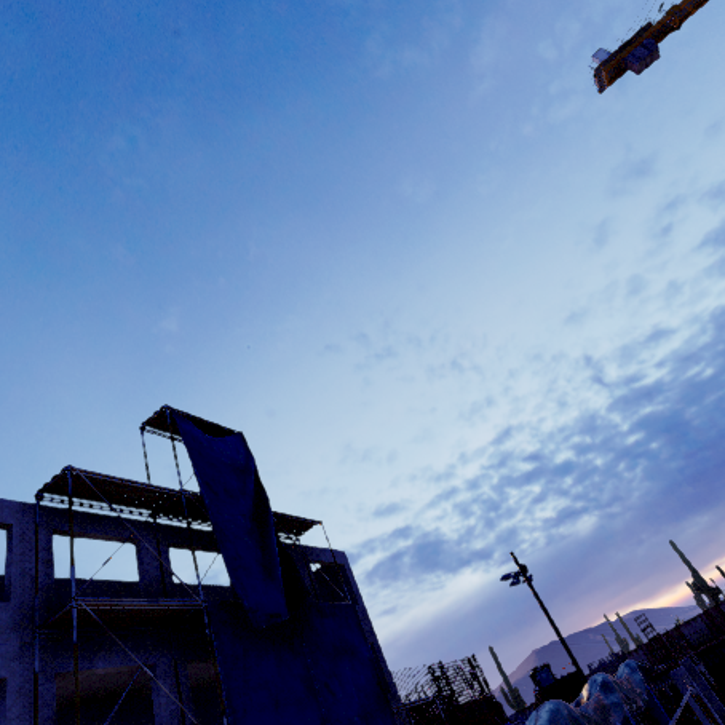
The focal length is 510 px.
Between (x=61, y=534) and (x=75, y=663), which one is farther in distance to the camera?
(x=61, y=534)

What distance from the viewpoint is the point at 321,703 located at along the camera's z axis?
16.5 metres

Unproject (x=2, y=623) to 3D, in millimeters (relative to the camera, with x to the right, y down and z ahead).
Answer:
(-8739, 6365, 12565)

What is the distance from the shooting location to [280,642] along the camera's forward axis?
1676cm

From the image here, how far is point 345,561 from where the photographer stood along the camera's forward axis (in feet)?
87.5

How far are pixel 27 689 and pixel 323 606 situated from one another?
10160mm

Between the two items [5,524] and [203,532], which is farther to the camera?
[203,532]

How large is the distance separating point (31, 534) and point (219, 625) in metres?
5.94

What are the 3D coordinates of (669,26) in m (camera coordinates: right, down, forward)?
(32.22, -35.10, 53.27)

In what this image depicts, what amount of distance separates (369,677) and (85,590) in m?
11.1

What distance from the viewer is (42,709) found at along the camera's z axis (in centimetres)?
1203

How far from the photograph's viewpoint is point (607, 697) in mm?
4485

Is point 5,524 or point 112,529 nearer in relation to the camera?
point 5,524

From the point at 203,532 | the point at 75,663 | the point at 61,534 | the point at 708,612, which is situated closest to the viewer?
the point at 75,663

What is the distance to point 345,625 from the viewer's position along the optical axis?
20094 mm

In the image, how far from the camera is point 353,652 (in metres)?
19.4

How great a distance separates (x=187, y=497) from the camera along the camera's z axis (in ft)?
60.4

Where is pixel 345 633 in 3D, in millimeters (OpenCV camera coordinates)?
(-621, 10589, 19762)

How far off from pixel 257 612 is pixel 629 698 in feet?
45.1

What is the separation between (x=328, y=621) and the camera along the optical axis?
19.4 metres

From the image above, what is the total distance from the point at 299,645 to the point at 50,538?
8.63m

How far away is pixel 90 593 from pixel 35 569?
20.4ft

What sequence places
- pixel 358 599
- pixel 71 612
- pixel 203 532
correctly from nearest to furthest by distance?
1. pixel 71 612
2. pixel 203 532
3. pixel 358 599
